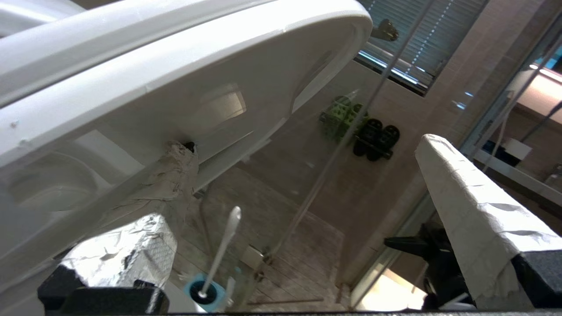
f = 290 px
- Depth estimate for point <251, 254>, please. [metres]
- 0.755 m.
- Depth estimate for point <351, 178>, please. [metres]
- 1.586 m.
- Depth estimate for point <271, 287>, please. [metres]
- 1.038 m.
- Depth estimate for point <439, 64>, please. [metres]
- 1.379 m.
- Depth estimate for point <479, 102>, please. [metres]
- 1.333 m.
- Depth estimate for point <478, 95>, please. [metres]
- 1.330 m.
